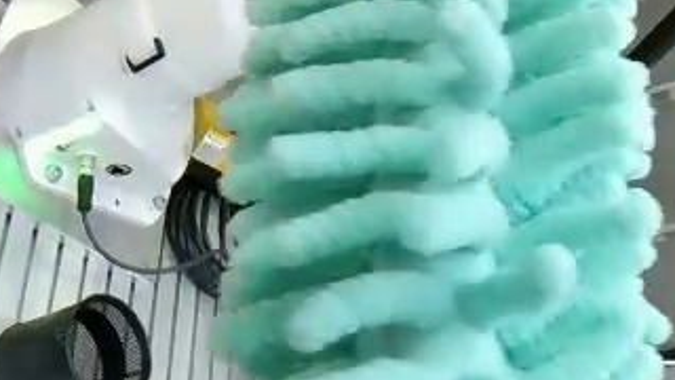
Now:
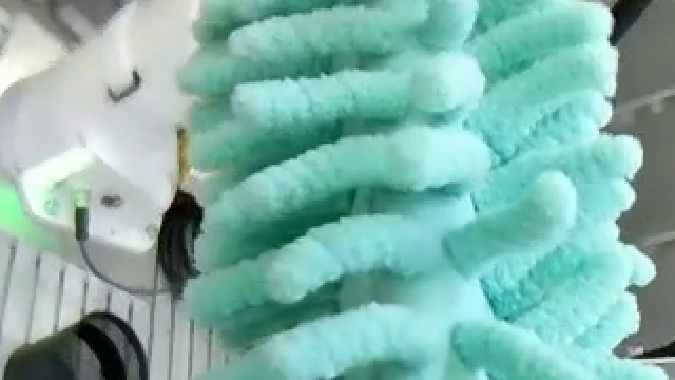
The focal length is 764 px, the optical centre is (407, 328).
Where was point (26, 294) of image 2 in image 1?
[19, 268]
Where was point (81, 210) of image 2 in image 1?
[85, 177]
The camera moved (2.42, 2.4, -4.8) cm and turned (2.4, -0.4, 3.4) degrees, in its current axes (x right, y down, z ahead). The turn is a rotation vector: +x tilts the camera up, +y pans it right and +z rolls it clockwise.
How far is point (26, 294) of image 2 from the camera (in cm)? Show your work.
In image 1: (19, 268)
Lens distortion: too large to triangulate
Estimated depth ≈ 61.3 cm
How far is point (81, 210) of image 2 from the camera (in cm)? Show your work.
In image 1: (85, 177)
Lens distortion: too large to triangulate
Estimated depth ≈ 63.2 cm
